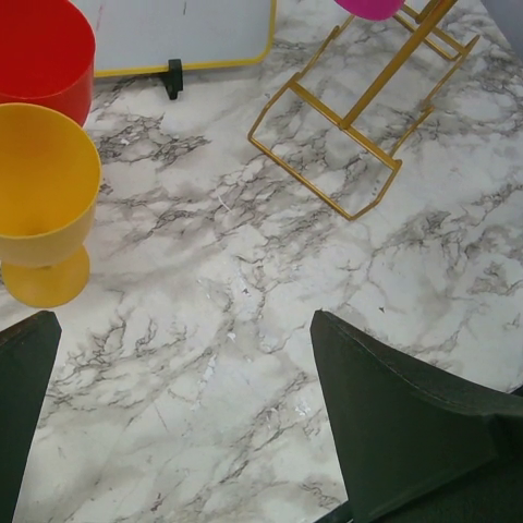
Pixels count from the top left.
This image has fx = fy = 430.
(1) Is the white dry-erase board at [141, 33]'s pixel x-coordinate less than half the image width?
Solution: Yes
(2) Pushed sideways the long way to the frame's border, which border does the yellow goblet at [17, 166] hit, left or right?
Solution: Right
(3) Is there more horizontal room between the yellow goblet and the right edge of the photo than between it and the left edge?
Solution: Yes
